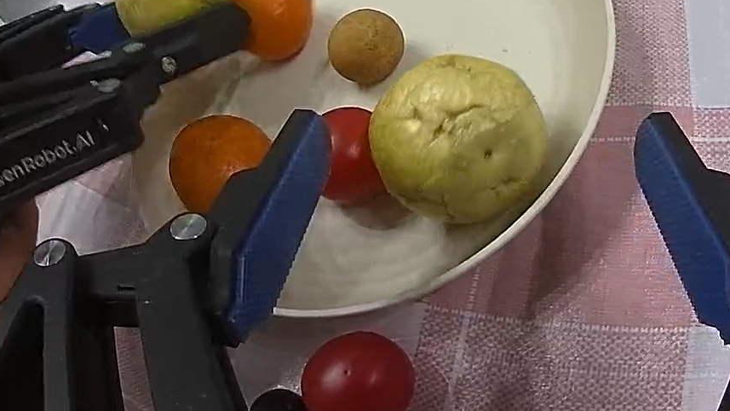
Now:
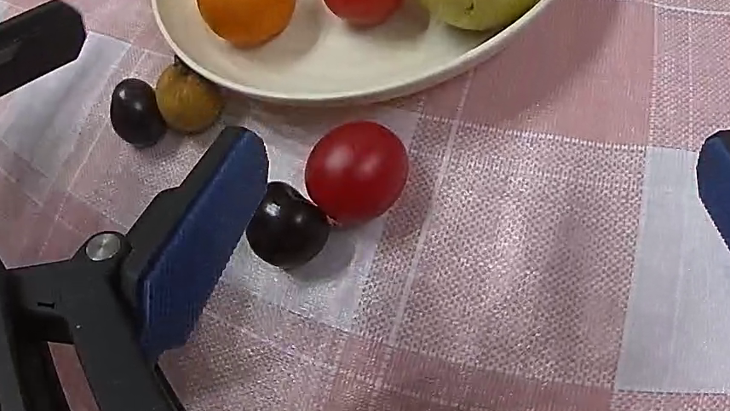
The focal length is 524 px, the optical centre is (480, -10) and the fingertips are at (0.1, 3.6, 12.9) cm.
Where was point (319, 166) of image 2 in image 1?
[314, 383]
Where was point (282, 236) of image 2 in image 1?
out of view
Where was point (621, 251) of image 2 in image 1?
out of view
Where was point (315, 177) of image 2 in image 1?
[312, 394]
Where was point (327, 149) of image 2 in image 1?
[322, 365]
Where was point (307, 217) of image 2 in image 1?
out of view
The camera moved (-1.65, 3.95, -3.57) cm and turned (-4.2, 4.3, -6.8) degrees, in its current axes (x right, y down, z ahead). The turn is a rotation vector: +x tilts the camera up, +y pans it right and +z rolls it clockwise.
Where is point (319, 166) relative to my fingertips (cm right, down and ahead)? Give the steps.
Same point in image 1: (314, 383)
Lens distortion: too large to triangulate
Depth ≈ 14.2 cm
Right of the camera ≈ -4.7 cm
Down from the camera ≈ 5.2 cm
From the fingertips = (right, down, depth) - fingertips = (-4.7, 5.2, 14.2) - (0.1, 3.6, 12.9) = (-4.8, 1.6, 1.3) cm
Between the fingers? no
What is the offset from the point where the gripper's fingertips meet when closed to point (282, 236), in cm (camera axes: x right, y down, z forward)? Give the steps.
Same point in image 1: out of view, so can't triangulate
Depth ≈ 13.2 cm
Right of the camera ≈ -5.8 cm
Down from the camera ≈ 7.1 cm
From the fingertips = (right, down, depth) - fingertips = (-5.8, 7.1, 13.2) - (0.1, 3.6, 12.9) = (-5.9, 3.5, 0.3) cm
Between the fingers? no
